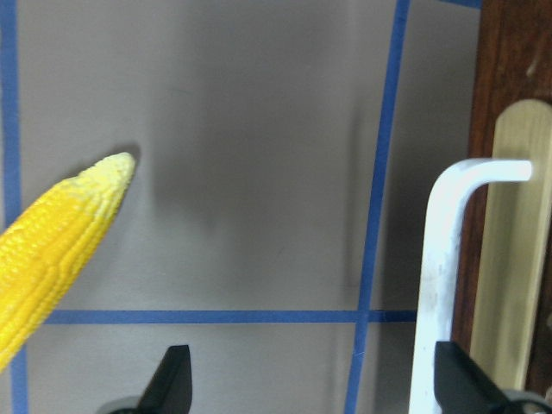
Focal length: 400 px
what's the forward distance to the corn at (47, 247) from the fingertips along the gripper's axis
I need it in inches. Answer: 2.4 inches ahead.
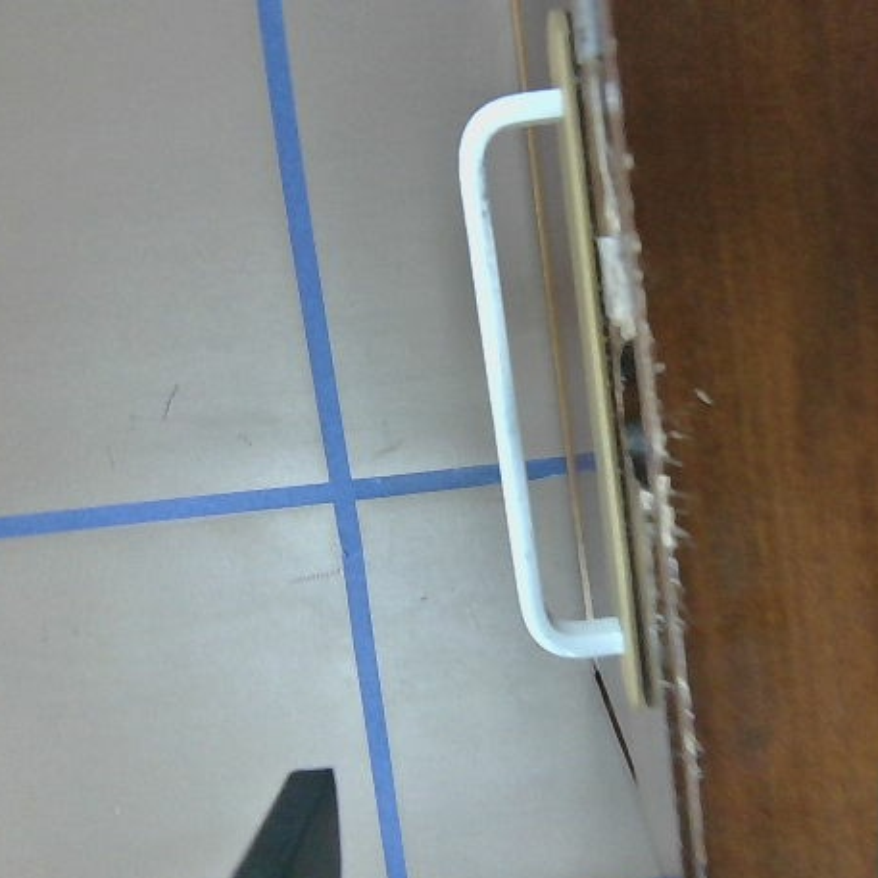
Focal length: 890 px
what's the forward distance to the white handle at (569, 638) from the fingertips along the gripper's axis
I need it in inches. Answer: 4.5 inches ahead.
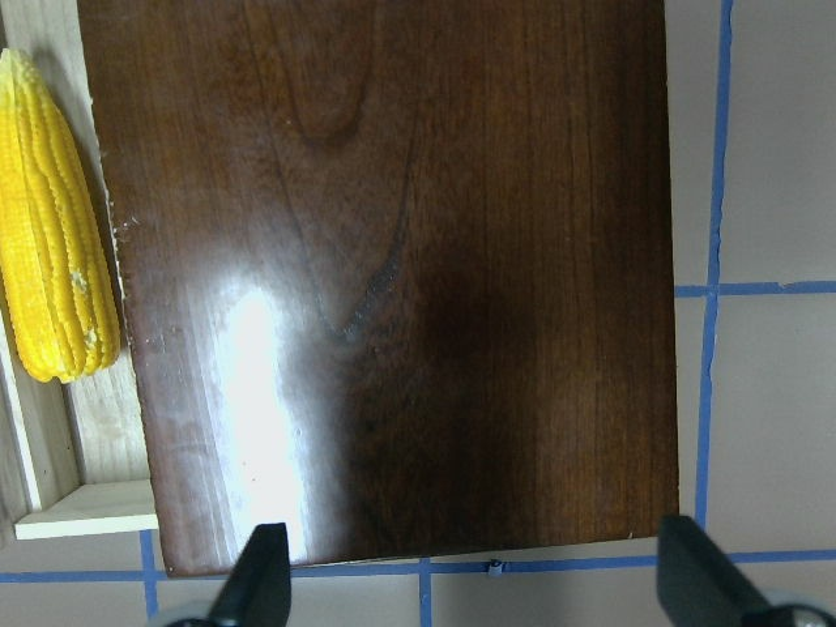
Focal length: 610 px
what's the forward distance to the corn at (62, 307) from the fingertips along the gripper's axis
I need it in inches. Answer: 7.3 inches ahead.
